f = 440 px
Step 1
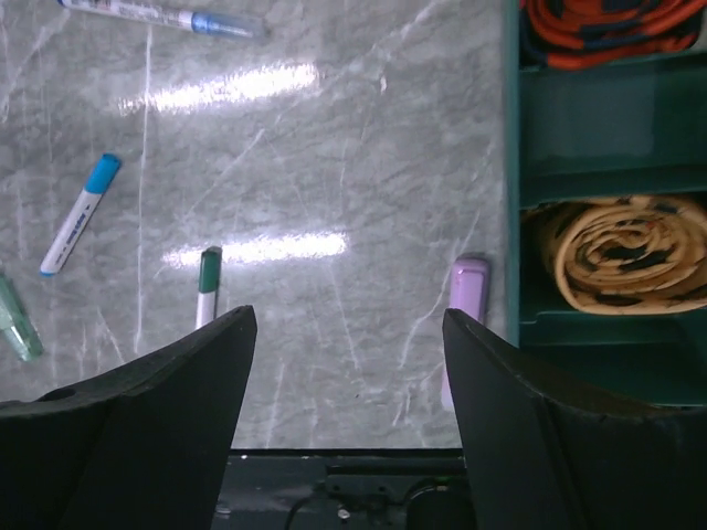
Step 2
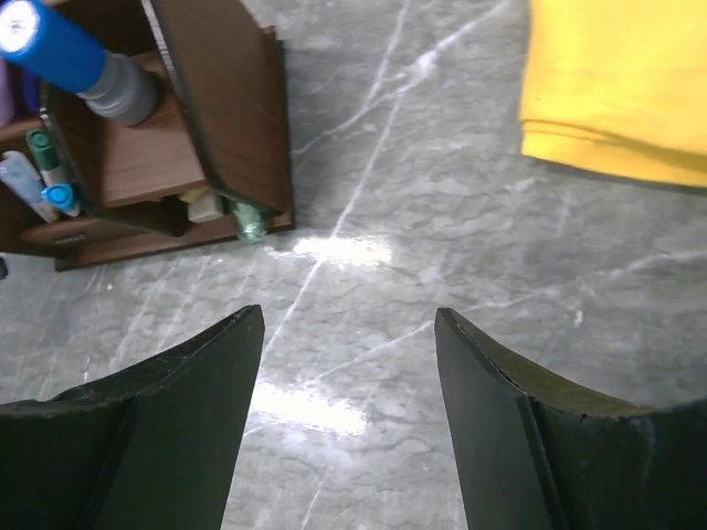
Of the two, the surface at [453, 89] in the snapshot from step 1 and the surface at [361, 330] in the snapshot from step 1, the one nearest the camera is the surface at [453, 89] in the snapshot from step 1.
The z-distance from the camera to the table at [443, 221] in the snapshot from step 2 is twenty-seven centimetres.
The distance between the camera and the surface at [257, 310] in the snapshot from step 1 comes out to thirty-four centimetres.
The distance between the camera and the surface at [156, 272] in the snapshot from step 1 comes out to thirty-four centimetres.
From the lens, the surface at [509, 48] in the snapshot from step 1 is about seventeen centimetres away.
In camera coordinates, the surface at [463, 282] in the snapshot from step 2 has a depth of twenty-seven centimetres.
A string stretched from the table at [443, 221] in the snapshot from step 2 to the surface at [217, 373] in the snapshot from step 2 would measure twenty centimetres.
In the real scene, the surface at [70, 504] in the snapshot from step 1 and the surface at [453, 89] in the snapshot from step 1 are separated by twenty-six centimetres, point to point.
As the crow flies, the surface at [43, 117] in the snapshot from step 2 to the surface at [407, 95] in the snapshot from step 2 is twenty-one centimetres.
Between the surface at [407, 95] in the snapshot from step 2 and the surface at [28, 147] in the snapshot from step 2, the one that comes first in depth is the surface at [28, 147] in the snapshot from step 2.
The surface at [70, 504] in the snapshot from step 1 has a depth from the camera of six centimetres.
